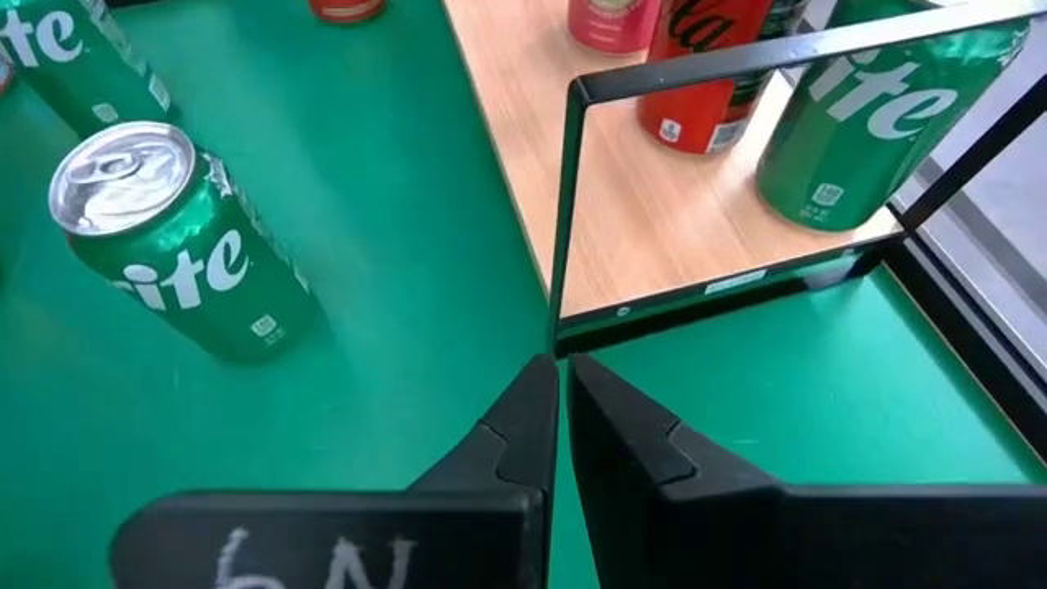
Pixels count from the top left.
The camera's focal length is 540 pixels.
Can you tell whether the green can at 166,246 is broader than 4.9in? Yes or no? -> no
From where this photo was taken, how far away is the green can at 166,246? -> Roughly 20.1cm from the viewpoint.
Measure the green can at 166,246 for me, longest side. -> It's about 12.9cm long.
